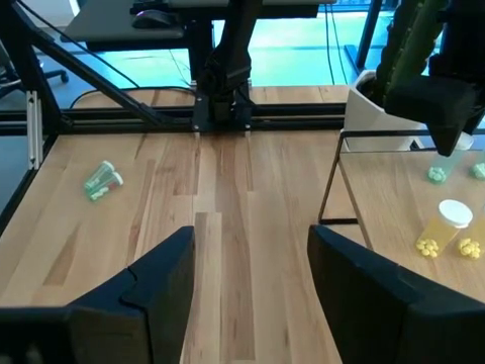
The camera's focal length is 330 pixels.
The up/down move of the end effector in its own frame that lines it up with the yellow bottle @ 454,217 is 72 millimetres down.
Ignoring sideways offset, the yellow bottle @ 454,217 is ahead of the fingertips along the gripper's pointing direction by 155 millimetres.
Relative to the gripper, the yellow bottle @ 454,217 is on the right.
